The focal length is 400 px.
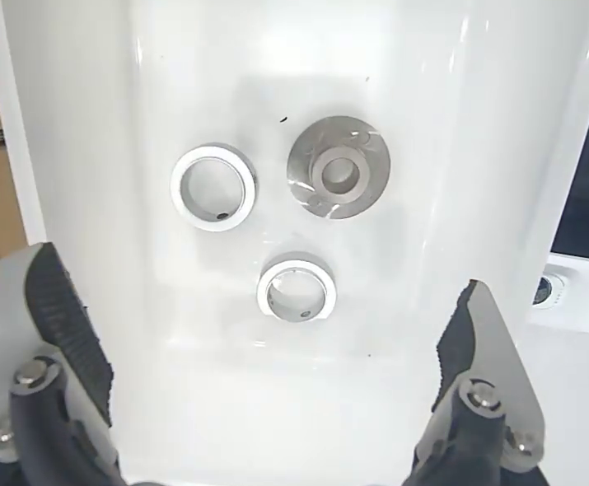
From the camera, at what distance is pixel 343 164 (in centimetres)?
20.7

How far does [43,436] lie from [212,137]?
0.612ft

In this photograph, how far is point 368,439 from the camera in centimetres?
30.0

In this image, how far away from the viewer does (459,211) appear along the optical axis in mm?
236

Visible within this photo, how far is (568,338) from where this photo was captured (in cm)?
100.5

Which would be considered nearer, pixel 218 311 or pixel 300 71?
pixel 300 71

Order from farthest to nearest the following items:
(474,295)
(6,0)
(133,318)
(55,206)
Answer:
(133,318), (55,206), (6,0), (474,295)

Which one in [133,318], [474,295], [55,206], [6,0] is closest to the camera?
[474,295]

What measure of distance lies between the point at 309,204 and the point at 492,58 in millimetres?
117

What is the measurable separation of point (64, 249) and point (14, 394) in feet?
0.699

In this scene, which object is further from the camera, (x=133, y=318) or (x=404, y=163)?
(x=133, y=318)

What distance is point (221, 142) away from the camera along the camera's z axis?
8.83 inches

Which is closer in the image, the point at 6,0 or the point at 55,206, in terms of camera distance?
the point at 6,0

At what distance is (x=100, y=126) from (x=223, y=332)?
0.501ft

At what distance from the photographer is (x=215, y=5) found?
0.201 metres

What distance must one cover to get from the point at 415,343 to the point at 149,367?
192 millimetres

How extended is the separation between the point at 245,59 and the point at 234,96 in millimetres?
19

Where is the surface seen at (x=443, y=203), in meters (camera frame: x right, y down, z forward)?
(0.085, -0.022, 0.235)

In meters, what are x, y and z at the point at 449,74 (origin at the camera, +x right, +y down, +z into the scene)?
(0.079, -0.086, 0.211)

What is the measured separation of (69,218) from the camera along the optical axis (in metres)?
0.244

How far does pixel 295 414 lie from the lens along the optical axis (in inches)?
11.52

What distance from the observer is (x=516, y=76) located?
0.687ft

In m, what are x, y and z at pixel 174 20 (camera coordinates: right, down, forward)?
(-0.063, -0.117, 0.204)
